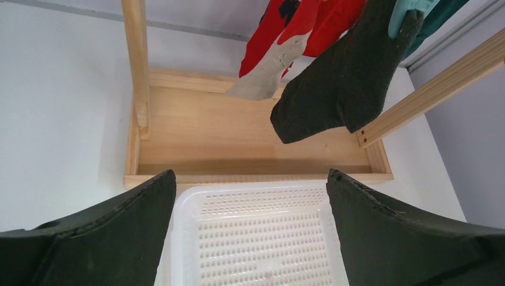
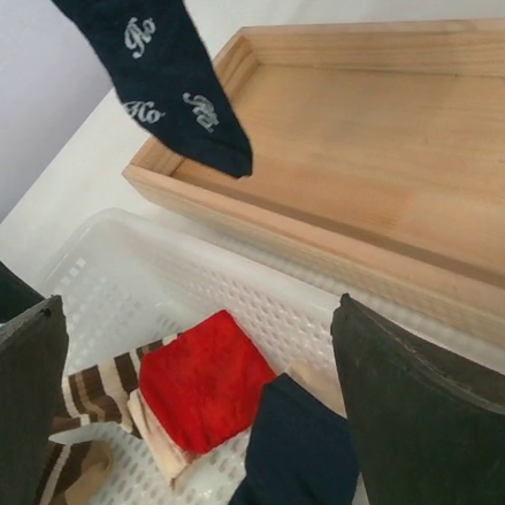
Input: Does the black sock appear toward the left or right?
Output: Left
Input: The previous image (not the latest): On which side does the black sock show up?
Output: Right
